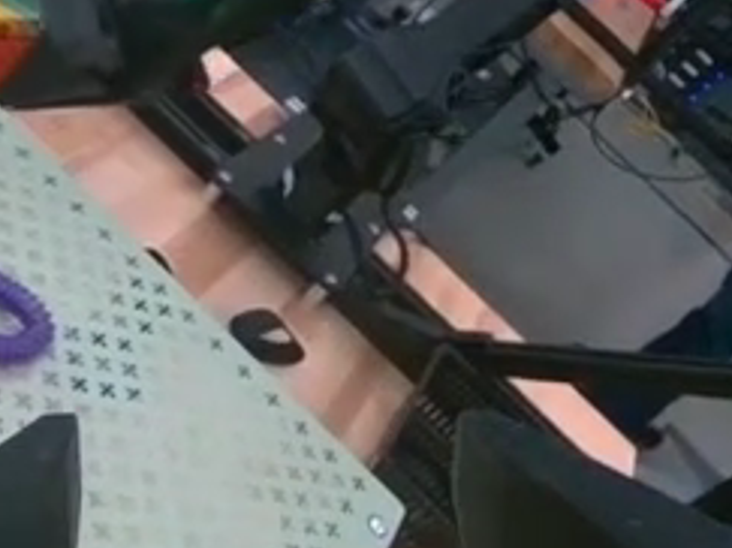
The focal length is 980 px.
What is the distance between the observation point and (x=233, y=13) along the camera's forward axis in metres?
0.486

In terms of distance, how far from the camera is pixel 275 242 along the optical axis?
0.715 meters

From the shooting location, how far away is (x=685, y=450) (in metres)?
3.074

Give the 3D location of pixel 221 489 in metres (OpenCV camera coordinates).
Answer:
(-0.052, 0.077, 0.343)

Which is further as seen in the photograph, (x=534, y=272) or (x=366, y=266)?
(x=534, y=272)

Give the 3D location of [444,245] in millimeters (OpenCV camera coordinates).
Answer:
(212, -83, 2939)

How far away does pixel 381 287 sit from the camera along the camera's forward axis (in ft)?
2.543

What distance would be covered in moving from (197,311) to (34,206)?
0.080 m

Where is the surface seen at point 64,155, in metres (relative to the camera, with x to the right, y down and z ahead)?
(-0.204, -0.081, 0.638)

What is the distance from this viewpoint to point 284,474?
371mm

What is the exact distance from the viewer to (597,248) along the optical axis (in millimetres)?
3753

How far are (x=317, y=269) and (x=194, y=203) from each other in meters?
0.102

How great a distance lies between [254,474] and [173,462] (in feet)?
0.118

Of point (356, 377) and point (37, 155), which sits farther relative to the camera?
point (356, 377)

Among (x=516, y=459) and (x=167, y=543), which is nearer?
(x=516, y=459)

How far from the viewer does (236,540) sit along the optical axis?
0.333 metres

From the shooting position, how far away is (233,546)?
33.0 cm

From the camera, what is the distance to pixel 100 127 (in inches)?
27.06

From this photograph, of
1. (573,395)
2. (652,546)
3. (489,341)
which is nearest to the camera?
(652,546)

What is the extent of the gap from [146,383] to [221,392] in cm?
3.5

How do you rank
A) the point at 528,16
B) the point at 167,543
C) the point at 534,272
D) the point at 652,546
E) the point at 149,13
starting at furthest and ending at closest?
the point at 534,272
the point at 528,16
the point at 149,13
the point at 167,543
the point at 652,546

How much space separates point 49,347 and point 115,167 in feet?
1.176

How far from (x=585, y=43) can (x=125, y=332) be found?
172.0 cm
